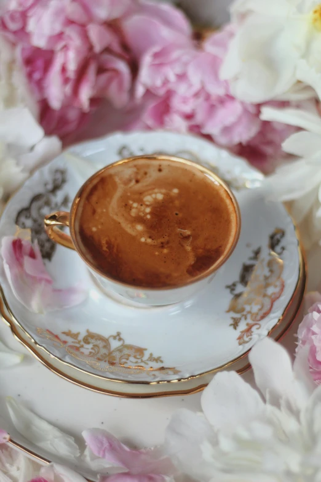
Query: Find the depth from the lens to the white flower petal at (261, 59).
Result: I'd estimate 32.4 cm.
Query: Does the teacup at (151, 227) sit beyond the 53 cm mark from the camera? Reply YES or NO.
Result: NO
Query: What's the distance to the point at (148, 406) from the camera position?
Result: 29.6 cm or so.
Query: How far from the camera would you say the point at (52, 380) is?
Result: Looks like 30.2 cm.
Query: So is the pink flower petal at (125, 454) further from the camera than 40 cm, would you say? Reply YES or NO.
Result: NO
